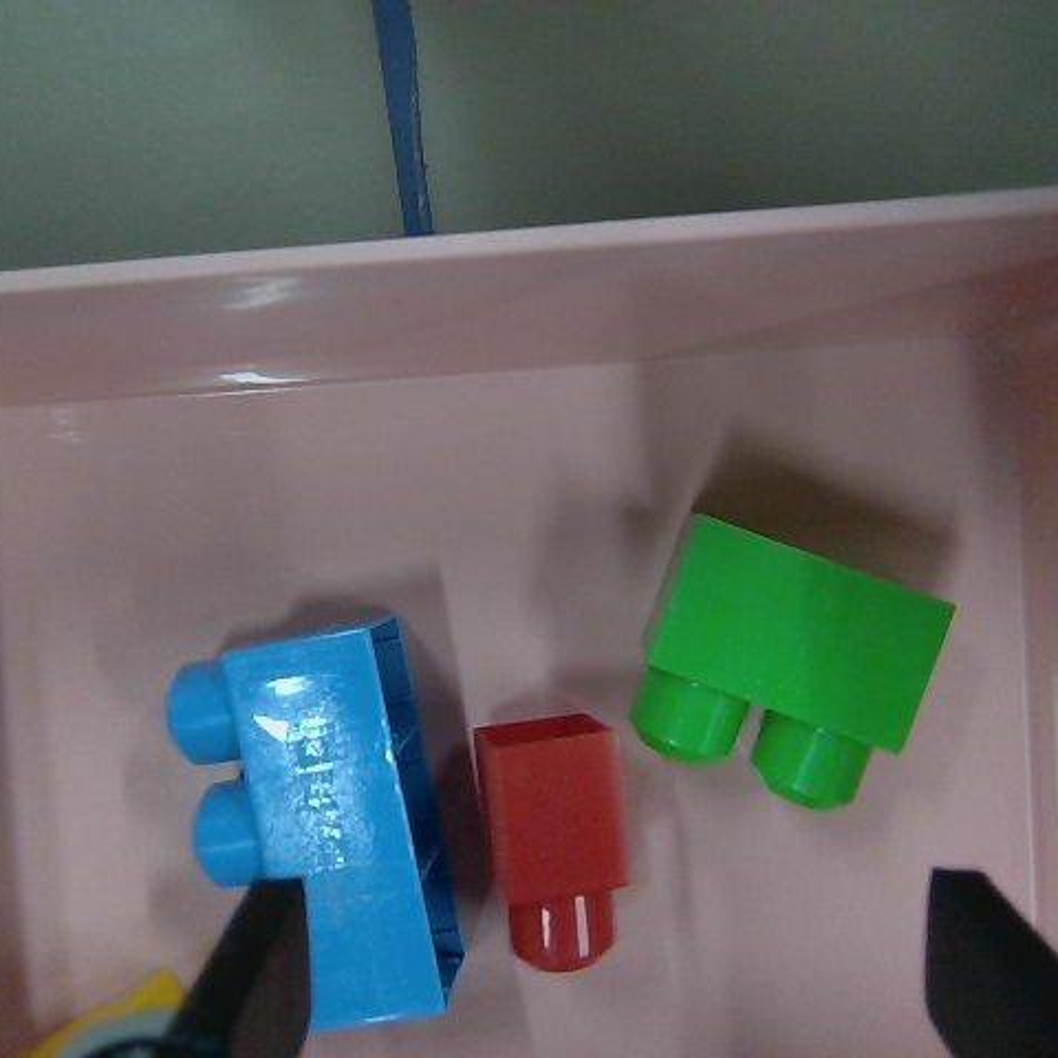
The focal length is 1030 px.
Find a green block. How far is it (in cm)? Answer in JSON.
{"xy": [794, 657], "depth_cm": 23.8}
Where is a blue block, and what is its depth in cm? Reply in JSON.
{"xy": [338, 829], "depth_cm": 24.5}
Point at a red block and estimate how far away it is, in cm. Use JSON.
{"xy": [554, 834], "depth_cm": 24.3}
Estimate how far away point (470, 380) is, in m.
0.273
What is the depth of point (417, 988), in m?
0.245
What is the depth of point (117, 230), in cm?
28.2
